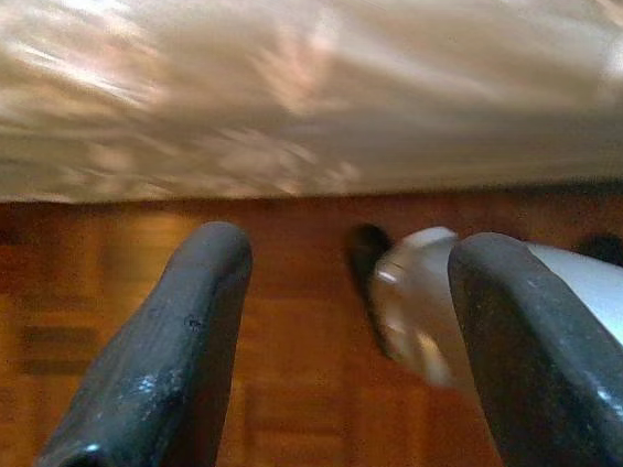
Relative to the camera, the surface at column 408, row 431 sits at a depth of 676 millimeters.
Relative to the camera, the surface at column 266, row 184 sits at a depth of 404 millimeters.
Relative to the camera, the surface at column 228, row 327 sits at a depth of 81 millimeters.
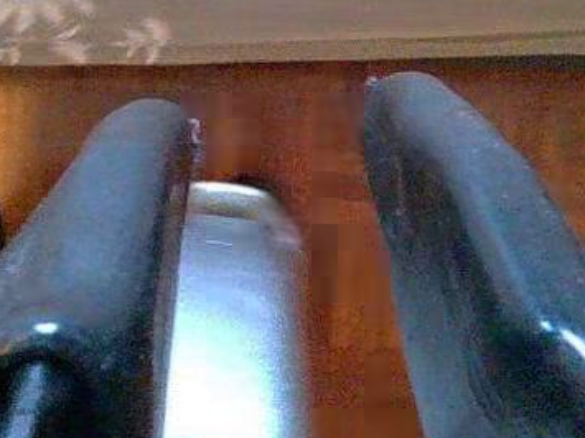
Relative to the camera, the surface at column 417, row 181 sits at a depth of 76 millimeters.
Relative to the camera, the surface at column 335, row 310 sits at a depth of 705 millimeters.
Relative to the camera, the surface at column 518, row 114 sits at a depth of 702 millimeters.
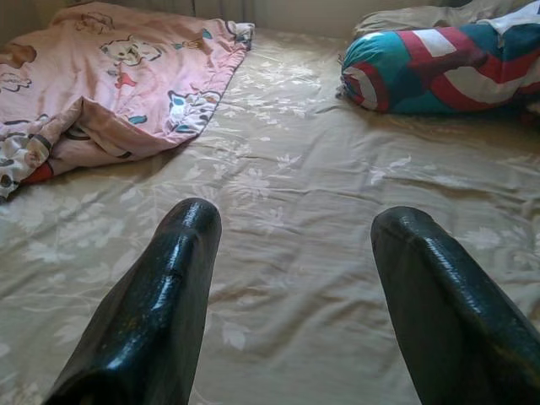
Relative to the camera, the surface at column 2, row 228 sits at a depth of 502 millimeters.
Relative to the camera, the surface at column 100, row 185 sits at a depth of 597 millimeters.
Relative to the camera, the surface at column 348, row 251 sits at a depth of 540 millimeters.
